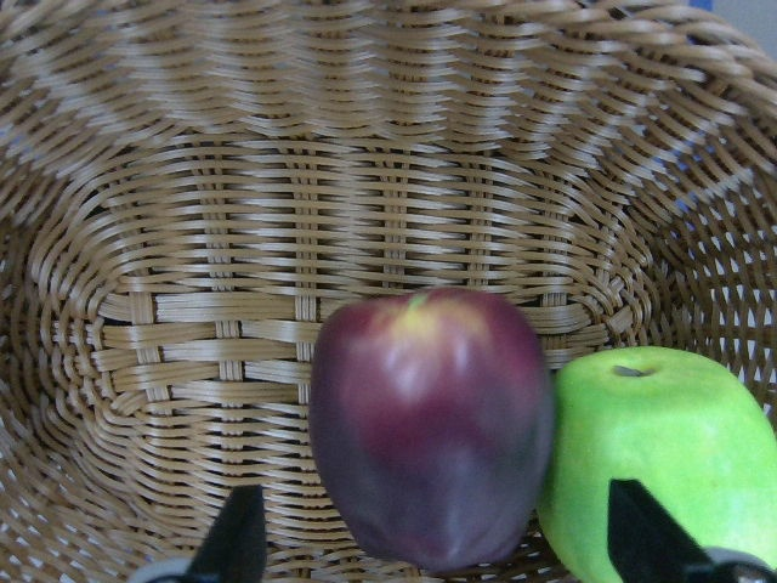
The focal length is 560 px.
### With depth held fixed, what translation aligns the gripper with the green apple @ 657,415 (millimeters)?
Right 70 millimeters; up 17 millimeters.

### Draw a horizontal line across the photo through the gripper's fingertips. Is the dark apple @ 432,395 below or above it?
Above.

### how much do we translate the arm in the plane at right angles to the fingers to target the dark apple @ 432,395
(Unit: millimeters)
Right 0 millimeters; up 27 millimeters.

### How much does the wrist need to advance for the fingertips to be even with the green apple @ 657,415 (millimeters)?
16 millimeters.

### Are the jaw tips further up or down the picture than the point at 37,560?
Up.

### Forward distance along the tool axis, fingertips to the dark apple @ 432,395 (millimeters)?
7 millimeters.

